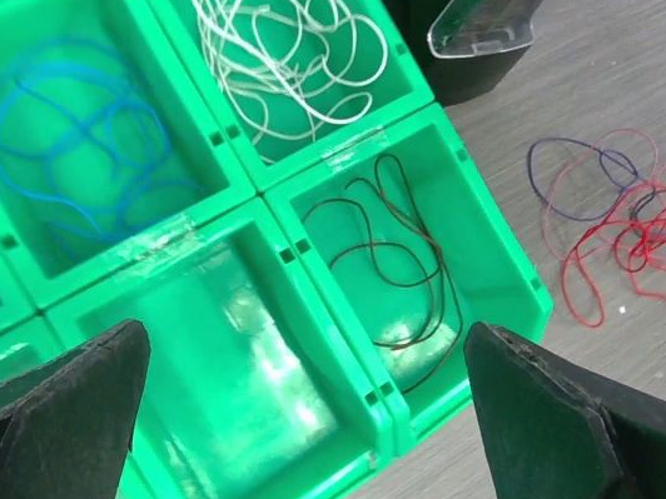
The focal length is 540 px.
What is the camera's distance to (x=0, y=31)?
1.003 feet

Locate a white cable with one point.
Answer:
(283, 46)

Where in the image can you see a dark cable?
[397,253]

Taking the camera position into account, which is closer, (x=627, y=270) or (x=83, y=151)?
(x=83, y=151)

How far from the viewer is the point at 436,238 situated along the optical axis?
0.384 metres

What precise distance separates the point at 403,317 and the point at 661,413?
29.6 centimetres

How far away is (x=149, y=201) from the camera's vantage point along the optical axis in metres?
0.342

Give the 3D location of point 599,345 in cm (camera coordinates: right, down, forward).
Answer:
(20.8, 7.6, 42.2)

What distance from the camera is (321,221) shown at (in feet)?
1.213

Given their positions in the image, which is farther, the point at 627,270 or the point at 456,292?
the point at 627,270

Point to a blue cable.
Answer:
(76, 128)

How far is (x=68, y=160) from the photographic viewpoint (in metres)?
0.333

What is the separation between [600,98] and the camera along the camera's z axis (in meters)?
0.451

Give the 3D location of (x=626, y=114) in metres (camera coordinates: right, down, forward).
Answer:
(0.245, -0.113, 0.456)

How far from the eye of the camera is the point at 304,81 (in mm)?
375

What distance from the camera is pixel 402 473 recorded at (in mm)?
367

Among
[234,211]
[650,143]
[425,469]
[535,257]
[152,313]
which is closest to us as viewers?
[234,211]

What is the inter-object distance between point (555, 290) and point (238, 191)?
266mm

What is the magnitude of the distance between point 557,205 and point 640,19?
0.192 m

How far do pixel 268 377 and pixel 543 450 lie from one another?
0.266 metres
